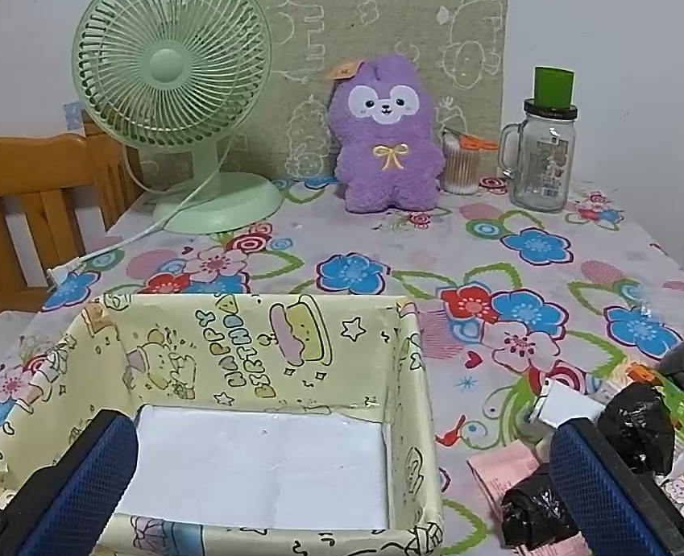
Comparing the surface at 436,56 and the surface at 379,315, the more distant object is the surface at 436,56.
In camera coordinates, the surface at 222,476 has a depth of 0.272 metres.
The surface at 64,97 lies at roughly 0.656 metres from the camera.
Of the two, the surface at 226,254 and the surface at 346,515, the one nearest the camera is the surface at 346,515.
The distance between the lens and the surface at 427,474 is 0.173 metres.
